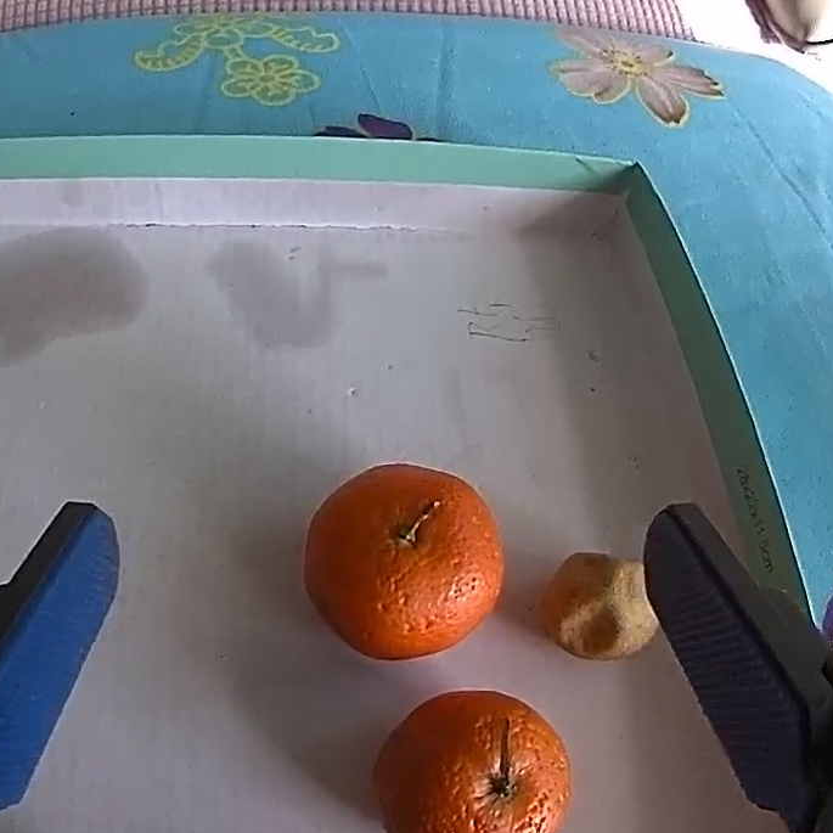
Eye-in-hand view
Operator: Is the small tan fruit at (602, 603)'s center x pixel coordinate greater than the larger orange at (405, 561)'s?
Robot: yes
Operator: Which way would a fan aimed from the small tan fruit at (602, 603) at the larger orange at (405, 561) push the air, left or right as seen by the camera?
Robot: left
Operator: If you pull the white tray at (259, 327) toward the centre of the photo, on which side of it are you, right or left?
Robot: right
